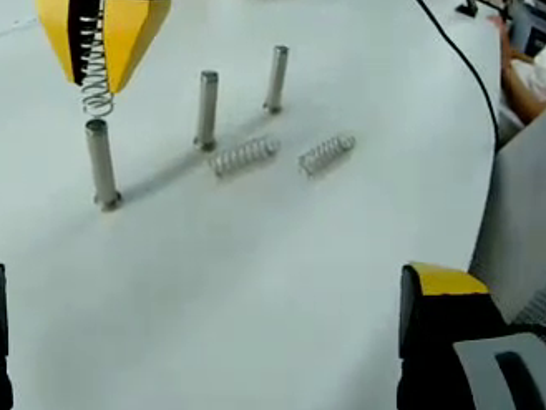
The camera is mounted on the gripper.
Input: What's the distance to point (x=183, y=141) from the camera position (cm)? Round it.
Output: Close to 25cm.
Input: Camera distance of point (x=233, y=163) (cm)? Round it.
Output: The camera is 24cm from point (x=233, y=163).
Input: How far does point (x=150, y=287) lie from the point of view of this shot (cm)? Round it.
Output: About 16cm from the camera.
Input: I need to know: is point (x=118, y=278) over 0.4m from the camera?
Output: No
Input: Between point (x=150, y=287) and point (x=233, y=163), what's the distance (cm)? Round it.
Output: It comes to 11cm.
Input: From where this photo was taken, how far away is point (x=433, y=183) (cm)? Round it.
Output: Approximately 26cm.
